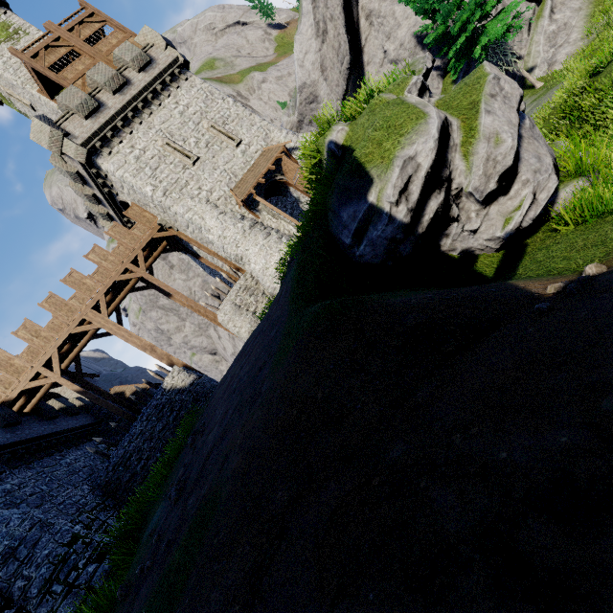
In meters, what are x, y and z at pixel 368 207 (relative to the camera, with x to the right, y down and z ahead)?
(1.32, -2.12, 6.55)

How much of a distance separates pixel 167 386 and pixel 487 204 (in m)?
18.9

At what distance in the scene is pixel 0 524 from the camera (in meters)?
9.82

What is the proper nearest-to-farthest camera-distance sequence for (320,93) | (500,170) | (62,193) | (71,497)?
(500,170)
(71,497)
(320,93)
(62,193)

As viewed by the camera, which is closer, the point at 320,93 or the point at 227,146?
the point at 227,146

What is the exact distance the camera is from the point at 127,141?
1978 centimetres

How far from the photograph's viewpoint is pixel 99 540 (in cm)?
1052

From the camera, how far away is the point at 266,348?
8430mm

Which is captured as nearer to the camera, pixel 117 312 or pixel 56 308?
pixel 56 308

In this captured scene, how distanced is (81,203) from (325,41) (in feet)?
198

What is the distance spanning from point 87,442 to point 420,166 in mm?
26551

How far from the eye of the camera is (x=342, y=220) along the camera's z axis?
7.07m

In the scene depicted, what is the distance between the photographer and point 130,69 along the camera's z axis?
2059cm

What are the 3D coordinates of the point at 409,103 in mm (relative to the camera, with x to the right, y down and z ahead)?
(2210, -4348, 6578)

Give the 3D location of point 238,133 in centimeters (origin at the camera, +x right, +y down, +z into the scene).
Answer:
(-486, -1227, 2175)

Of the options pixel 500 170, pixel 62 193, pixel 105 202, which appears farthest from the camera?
pixel 62 193

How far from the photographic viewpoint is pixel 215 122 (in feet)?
70.8

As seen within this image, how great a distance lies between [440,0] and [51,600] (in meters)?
35.0

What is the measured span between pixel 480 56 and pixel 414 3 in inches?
238

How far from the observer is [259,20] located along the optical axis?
5591 centimetres

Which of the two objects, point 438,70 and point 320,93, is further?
point 320,93

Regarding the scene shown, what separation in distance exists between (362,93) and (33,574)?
1753 centimetres

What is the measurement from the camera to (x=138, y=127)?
2019 centimetres
